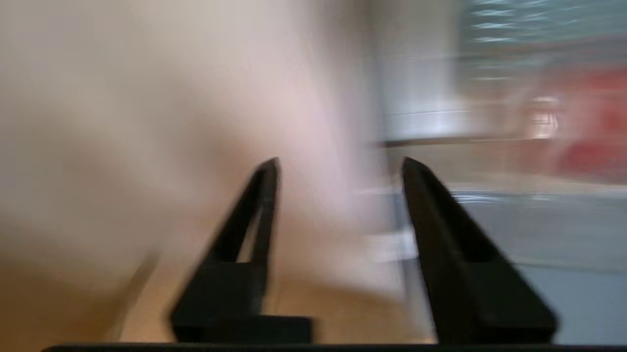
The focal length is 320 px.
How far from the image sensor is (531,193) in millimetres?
273
